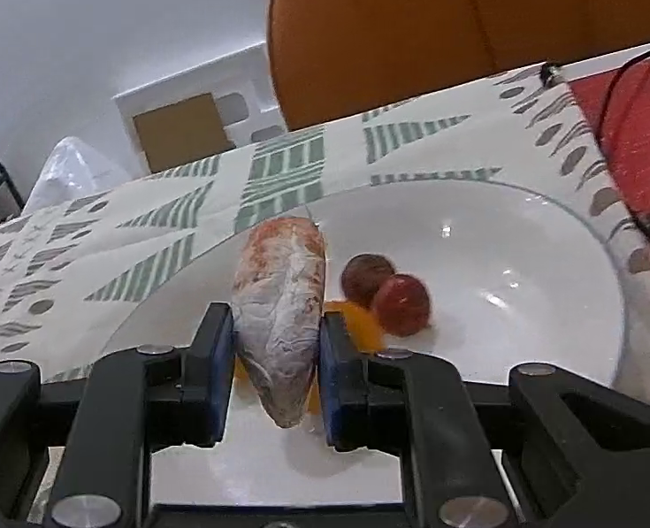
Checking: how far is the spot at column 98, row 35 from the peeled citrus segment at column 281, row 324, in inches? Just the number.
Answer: 66.6
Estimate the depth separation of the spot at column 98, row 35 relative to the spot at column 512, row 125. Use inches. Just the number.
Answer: 48.0
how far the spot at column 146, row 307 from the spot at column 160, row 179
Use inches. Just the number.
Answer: 9.7
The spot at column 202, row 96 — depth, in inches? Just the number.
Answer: 64.5
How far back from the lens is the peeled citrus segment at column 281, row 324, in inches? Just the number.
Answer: 5.1
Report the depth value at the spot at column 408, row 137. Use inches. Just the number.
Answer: 16.4
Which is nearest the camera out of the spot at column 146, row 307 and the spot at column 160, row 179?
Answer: spot at column 146, row 307
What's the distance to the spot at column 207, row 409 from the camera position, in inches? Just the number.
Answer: 3.8
